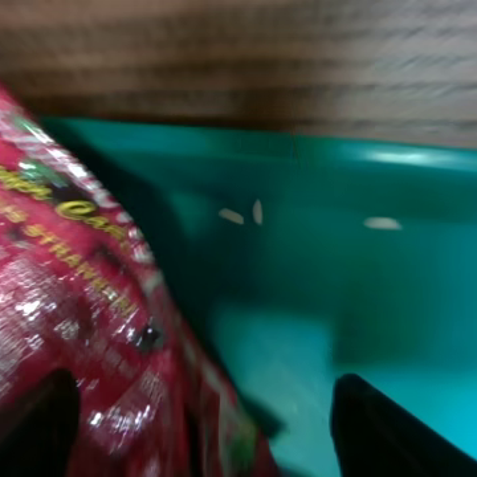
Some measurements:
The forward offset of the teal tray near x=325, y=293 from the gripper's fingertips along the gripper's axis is 2.0 centimetres.
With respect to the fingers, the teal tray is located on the right.
